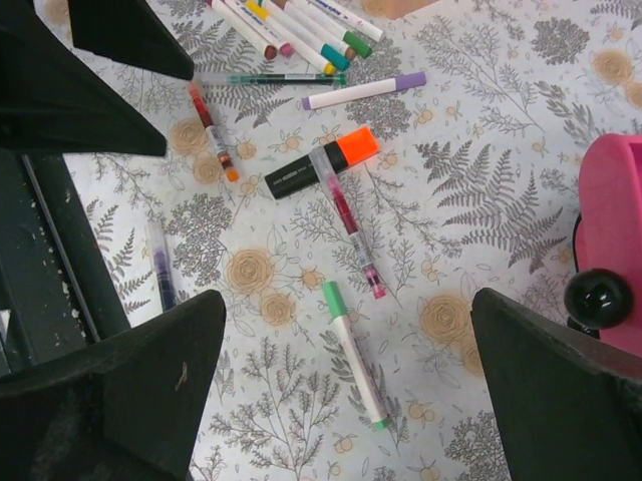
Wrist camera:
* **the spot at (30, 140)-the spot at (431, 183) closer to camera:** spot at (30, 140)
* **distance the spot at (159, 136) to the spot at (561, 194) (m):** 0.338
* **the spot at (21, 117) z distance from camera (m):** 0.220
